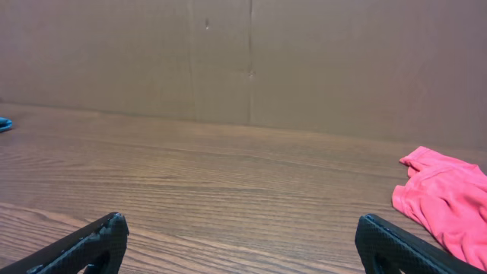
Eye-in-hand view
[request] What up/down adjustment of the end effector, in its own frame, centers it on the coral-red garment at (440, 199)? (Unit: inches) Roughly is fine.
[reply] 7 in down.
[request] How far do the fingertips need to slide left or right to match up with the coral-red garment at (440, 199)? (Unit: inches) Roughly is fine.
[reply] 12 in right.
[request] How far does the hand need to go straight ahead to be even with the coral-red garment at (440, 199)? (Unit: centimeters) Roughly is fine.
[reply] 23 cm.
